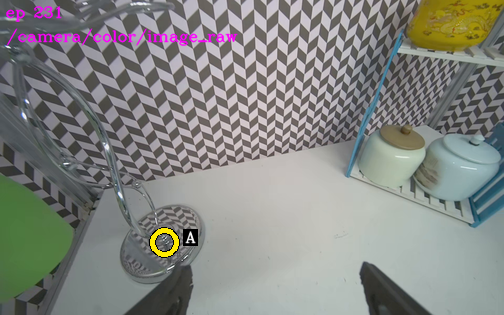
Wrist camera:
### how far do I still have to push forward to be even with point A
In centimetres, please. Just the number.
18.2

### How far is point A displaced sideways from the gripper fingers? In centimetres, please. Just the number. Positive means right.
-20.1

